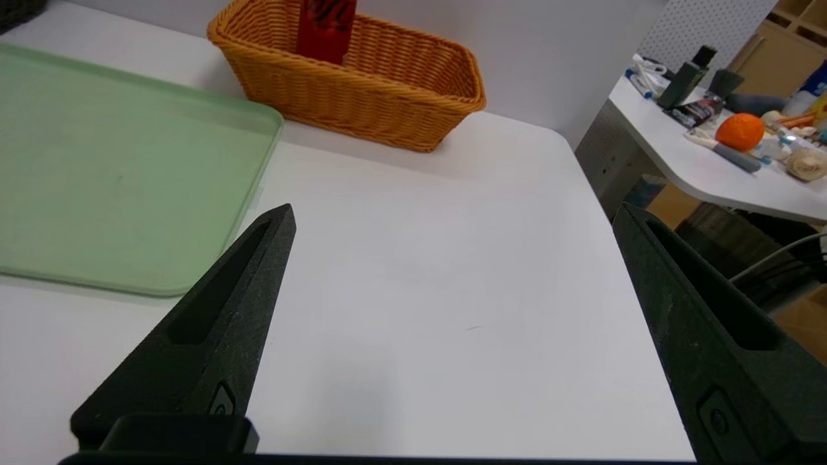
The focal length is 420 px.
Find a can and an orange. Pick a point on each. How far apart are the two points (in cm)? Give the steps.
Can: at (324, 29), depth: about 43.1 cm
Orange: at (739, 132), depth: about 79.7 cm
Gap across the image: about 71.5 cm
Depth gap = 79.7 - 43.1 = 36.6 cm
Straight-line distance = sqrt(gap across the image^2 + depth gap^2) = sqrt(71.5^2 + 36.6^2) = 80.3 cm
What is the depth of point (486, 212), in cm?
45.8
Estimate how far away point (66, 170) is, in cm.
33.8
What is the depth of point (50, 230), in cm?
29.5
